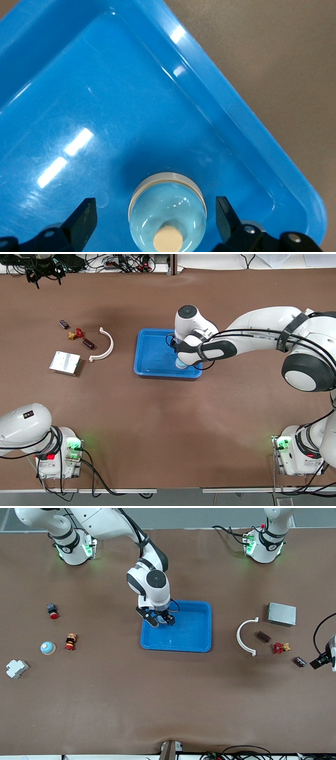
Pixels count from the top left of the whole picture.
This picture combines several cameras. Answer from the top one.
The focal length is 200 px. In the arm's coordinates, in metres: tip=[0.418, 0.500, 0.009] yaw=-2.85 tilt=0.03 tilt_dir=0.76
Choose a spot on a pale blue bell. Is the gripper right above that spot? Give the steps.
Pale blue bell: pixel (166, 209)
Where the gripper would land: (155, 200)
Offset right in the image ≈ 0.010 m
Offset up in the image ≈ 0.002 m
Image right, in the arm's axes = (cos(yaw), sin(yaw)) = (cos(-2.85), sin(-2.85)) = (-0.958, -0.287)
Image up, in the arm's axes = (-sin(yaw), cos(yaw)) = (0.287, -0.958)
Move = offset right × image right + offset up × image up = 0.010 × (-0.958, -0.287) + 0.002 × (0.287, -0.958) = (-0.009, -0.005) m
Goal = tip + move = (0.418, 0.500) + (-0.009, -0.005) = (0.409, 0.495) m
Distance to move = √((-0.009)² + (-0.005)²) = 0.010 m
Lined up (within 0.02 m)? 0.010 < 0.02, so yes
